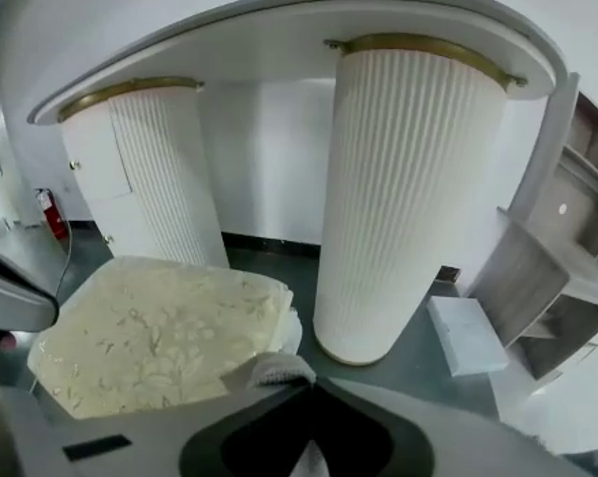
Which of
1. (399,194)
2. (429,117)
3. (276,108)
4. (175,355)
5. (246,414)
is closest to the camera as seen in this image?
(246,414)

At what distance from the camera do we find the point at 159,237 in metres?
0.53

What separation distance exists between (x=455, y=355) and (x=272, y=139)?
1.01 meters

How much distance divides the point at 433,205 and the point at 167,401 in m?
0.39

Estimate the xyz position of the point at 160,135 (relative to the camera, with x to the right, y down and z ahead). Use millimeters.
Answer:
(-331, -259, 438)

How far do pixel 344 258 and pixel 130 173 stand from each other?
536 millimetres

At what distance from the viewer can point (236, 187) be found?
0.90 m

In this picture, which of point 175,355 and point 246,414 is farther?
point 175,355

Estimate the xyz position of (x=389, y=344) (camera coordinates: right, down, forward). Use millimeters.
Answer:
(258, 293, 496)

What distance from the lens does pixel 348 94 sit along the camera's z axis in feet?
0.94

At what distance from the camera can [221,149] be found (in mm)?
820

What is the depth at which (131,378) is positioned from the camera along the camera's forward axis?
0.446 feet

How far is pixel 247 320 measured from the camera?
8.00 inches

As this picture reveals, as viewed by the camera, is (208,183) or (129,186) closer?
(129,186)

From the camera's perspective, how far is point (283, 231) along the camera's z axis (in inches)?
37.76

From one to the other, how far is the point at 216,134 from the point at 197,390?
895 mm

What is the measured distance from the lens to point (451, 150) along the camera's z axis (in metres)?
0.23

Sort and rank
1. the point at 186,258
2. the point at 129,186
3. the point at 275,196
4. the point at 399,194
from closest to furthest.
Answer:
1. the point at 399,194
2. the point at 129,186
3. the point at 186,258
4. the point at 275,196

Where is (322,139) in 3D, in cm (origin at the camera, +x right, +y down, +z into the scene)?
(8.3, -36.2, 73.0)

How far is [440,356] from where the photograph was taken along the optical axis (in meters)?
0.54

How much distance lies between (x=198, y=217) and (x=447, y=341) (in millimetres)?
934

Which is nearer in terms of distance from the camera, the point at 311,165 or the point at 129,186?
the point at 129,186

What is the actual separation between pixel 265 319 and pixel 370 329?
13.46 inches
